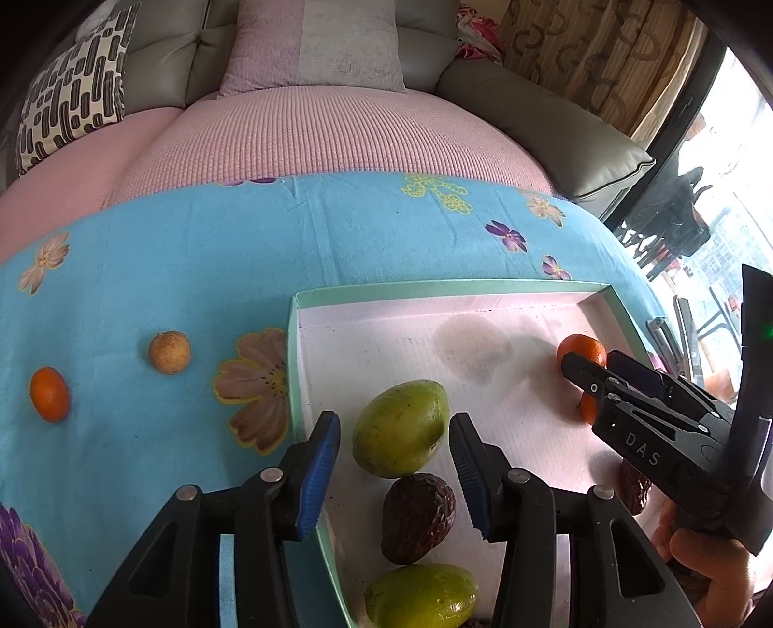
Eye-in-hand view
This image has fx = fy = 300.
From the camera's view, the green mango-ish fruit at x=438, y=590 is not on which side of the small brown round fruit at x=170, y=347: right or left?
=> Left
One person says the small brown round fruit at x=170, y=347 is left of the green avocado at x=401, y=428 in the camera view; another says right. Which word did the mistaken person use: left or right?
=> Right
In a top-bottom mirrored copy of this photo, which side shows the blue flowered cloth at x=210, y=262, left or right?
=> Left
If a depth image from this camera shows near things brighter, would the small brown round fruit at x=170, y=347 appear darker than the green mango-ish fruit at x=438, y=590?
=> Yes
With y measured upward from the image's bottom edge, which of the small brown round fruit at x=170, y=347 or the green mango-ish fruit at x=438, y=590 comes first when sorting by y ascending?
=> The green mango-ish fruit
